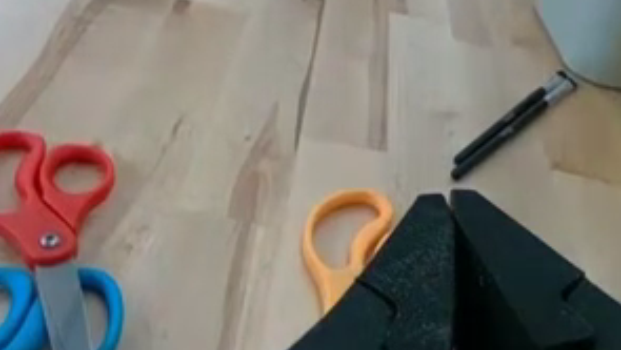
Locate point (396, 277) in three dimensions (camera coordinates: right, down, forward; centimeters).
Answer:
(1.0, 1.1, 7.6)

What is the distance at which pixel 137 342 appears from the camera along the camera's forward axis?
234 millimetres

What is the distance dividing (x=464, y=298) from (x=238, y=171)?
0.732 feet

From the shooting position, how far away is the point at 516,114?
370mm

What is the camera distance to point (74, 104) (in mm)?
320

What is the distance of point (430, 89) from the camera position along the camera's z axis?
384mm

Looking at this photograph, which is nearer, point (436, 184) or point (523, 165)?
point (436, 184)

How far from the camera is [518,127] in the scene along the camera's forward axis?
36.4 cm

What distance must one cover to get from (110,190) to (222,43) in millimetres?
133

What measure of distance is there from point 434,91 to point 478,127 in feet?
0.120

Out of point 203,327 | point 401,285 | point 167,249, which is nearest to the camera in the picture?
point 401,285

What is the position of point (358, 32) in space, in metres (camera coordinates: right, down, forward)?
(0.031, -0.089, 0.421)

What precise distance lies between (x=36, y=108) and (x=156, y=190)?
2.92 inches

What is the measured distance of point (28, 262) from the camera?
0.787 feet

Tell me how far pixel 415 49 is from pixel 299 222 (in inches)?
6.98

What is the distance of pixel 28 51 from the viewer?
345mm

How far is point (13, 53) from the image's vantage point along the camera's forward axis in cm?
34.3

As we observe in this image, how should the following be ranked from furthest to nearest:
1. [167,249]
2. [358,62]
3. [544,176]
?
[358,62], [544,176], [167,249]

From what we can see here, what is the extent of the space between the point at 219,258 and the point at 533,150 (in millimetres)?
181

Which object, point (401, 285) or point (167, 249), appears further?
point (167, 249)

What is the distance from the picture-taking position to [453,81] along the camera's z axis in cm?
39.4

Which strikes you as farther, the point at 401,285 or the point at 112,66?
the point at 112,66

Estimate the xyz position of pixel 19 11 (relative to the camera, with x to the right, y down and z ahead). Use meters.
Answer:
(-0.154, -0.087, 0.372)
